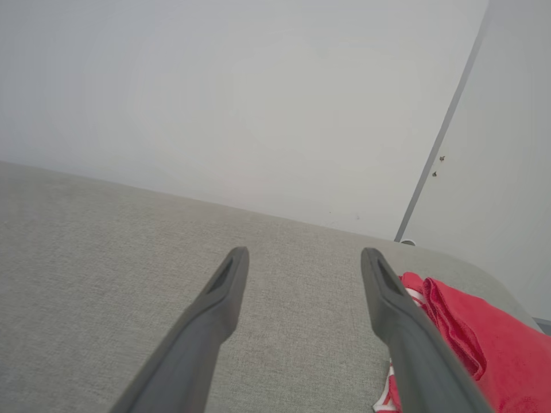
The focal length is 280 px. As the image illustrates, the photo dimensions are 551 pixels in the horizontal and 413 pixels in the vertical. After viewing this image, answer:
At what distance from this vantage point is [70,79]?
50.7 centimetres

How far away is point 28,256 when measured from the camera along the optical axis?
0.288m

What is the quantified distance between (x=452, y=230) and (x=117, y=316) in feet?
2.263

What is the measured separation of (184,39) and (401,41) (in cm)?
35.5

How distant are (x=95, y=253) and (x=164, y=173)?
11.62 inches

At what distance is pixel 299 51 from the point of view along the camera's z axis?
1.525ft

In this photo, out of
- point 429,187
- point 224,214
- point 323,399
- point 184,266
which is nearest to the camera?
point 323,399

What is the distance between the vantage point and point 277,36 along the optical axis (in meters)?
0.458

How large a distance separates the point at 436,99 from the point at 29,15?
694mm

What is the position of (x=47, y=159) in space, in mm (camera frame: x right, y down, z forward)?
(-446, -92, 582)

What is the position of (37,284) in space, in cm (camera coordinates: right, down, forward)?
(-20.8, 6.8, 26.0)

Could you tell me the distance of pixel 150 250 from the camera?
0.319 m

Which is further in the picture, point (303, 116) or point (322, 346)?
point (303, 116)

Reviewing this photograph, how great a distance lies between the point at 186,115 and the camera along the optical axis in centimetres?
52.1

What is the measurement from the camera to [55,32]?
475 millimetres

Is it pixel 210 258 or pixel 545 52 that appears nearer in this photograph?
pixel 210 258

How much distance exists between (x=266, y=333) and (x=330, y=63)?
428 millimetres

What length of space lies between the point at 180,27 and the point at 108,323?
44.2cm

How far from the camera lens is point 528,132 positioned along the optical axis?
1.759 ft

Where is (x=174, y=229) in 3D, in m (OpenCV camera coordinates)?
(-0.125, 0.030, 0.366)

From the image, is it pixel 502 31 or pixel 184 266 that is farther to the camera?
pixel 502 31

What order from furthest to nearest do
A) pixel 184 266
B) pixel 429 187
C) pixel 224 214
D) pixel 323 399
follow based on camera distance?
pixel 429 187, pixel 224 214, pixel 184 266, pixel 323 399

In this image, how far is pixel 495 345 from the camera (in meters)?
0.217
